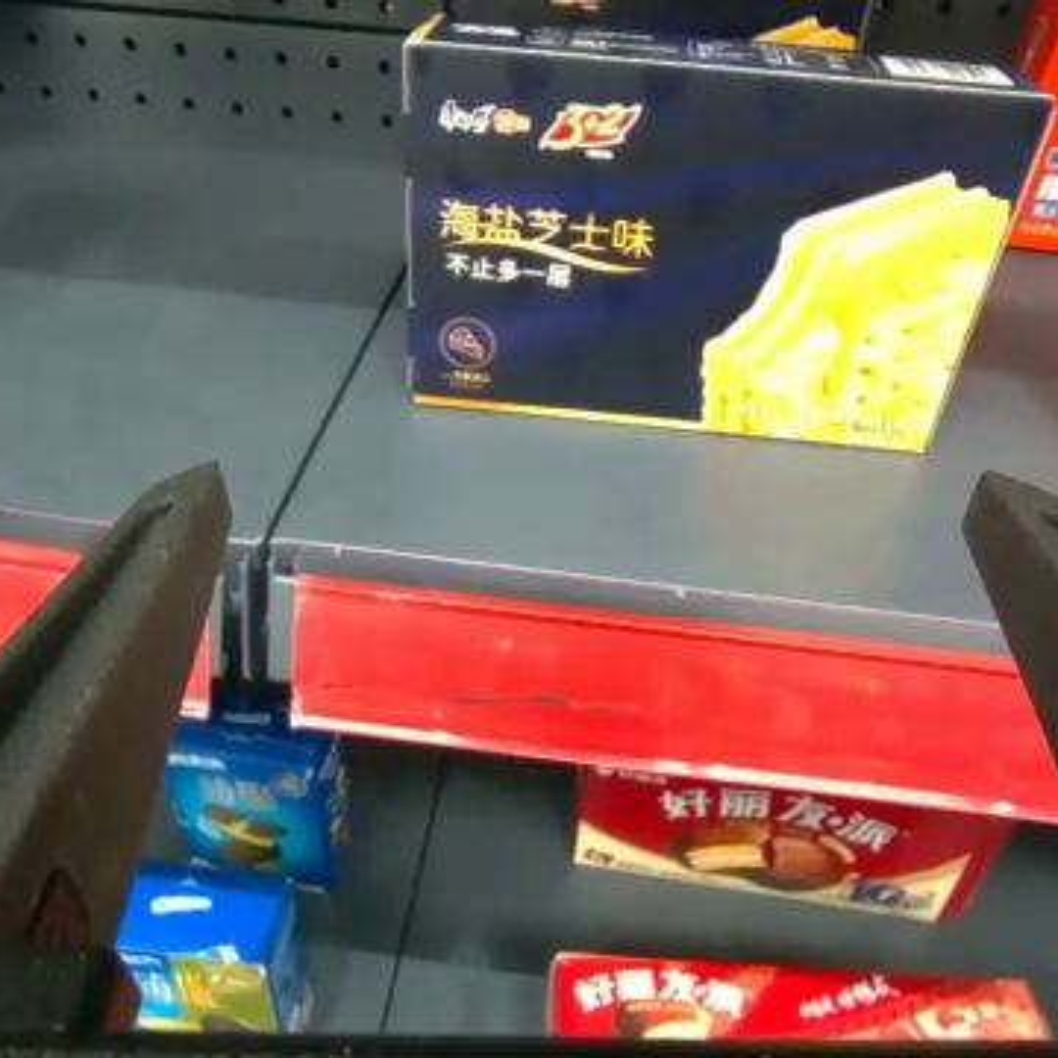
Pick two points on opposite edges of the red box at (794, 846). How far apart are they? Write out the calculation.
Actual size ~ 26.7 cm
Edge pixels: (579, 818), (987, 872)
Size in the image = sqrt((987 - 579)**2 + (872 - 818)**2) = 412 px
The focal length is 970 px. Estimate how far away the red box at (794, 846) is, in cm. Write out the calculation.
Distance = focal length * actual size / size in the image = 970 * 26.7 / 412 = 62.9 cm
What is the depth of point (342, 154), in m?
0.493
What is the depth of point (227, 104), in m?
0.483
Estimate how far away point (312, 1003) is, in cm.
59.4
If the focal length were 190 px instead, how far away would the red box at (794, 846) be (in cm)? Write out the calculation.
Distance = focal length * actual size / size in the image = 190 * 26.7 / 412 = 12.3 cm
